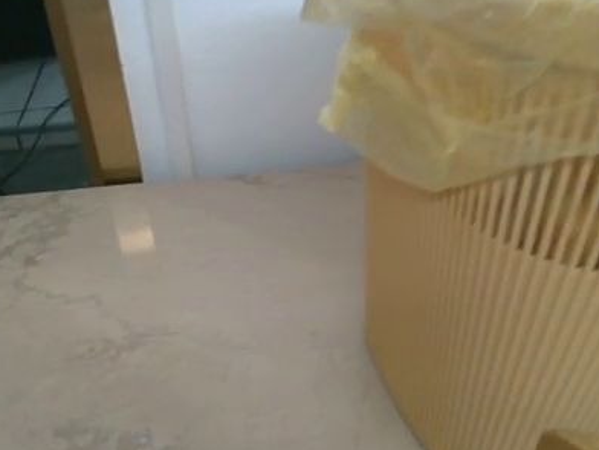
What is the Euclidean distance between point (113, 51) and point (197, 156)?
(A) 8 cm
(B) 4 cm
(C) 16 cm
C
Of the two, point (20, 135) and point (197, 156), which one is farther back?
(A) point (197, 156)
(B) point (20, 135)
B
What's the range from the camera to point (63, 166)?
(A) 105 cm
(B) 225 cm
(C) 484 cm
B
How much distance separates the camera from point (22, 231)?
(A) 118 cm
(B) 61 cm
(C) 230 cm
B
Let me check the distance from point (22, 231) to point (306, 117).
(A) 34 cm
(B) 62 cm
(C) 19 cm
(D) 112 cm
A
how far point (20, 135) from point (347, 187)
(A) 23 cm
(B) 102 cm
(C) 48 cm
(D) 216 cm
D
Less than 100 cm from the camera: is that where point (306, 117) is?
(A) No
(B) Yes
B
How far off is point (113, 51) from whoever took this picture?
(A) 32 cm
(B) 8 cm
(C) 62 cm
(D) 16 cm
C
